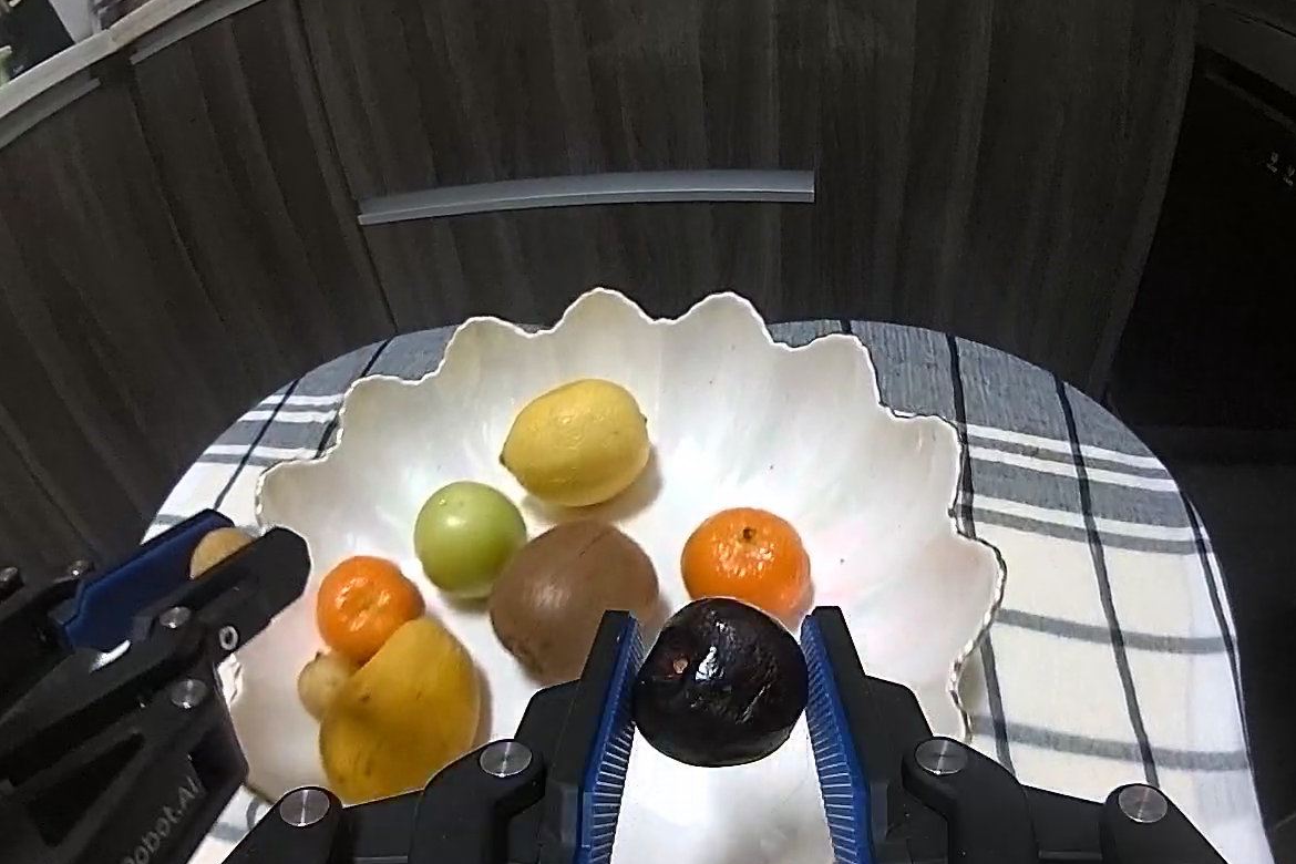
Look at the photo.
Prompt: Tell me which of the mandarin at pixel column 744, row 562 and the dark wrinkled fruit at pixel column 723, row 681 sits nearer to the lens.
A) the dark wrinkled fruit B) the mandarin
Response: A

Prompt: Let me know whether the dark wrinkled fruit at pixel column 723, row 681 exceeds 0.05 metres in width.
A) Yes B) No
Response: B

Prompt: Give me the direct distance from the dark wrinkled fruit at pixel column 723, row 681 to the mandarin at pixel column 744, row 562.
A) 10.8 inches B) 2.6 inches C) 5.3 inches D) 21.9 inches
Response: C

